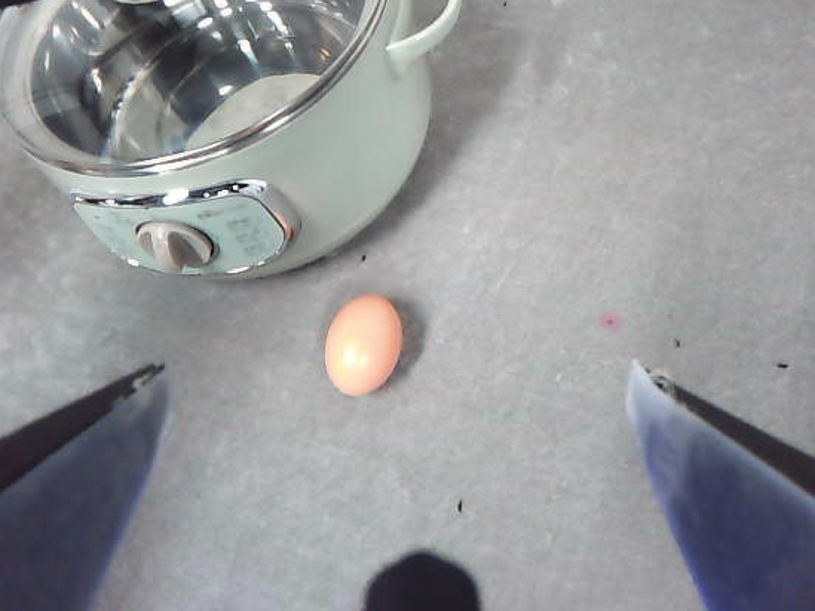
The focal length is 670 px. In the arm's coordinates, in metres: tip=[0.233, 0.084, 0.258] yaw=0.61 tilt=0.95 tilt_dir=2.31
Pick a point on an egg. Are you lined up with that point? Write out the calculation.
Egg: pixel (365, 346)
Where the gripper would land, going straight down: (489, 561)
Gap right in the image ≈ -0.059 m
Gap up in the image ≈ 0.102 m
Image right, in the arm's axes = (cos(yaw), sin(yaw)) = (cos(0.61), sin(0.61)) = (0.820, 0.573)
Image up, in the arm's axes = (-sin(yaw), cos(yaw)) = (-0.573, 0.820)
Move = gap right × image right + gap up × image up = -0.059 × (0.820, 0.573) + 0.102 × (-0.573, 0.820) = (-0.107, 0.050) m
Target = tip + move = (0.233, 0.084) + (-0.107, 0.050) = (0.126, 0.134) m
Length of the move = √((-0.107)² + 0.050²) = 0.118 m
Lined up (within 0.02 m)? 0.118 ≥ 0.02, so no
